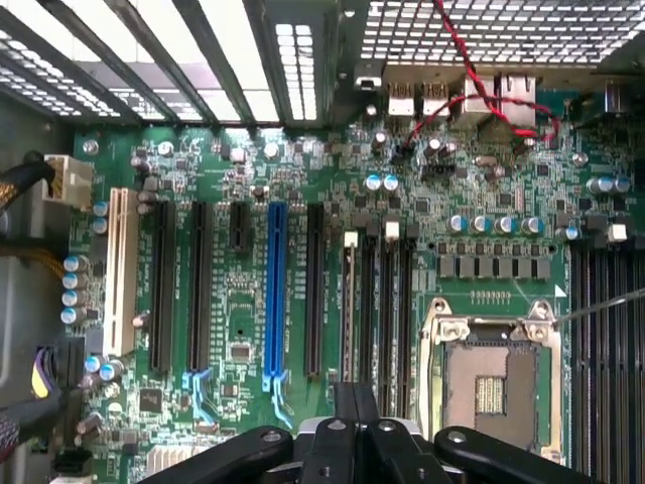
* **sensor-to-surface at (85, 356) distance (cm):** 21.2
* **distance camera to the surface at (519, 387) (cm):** 21.1
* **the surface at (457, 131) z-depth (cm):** 22.0
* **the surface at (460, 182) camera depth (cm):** 21.8
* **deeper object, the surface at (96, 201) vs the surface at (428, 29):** surface at (96, 201)
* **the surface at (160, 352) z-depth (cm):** 20.5
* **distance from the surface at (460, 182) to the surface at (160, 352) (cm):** 18.4
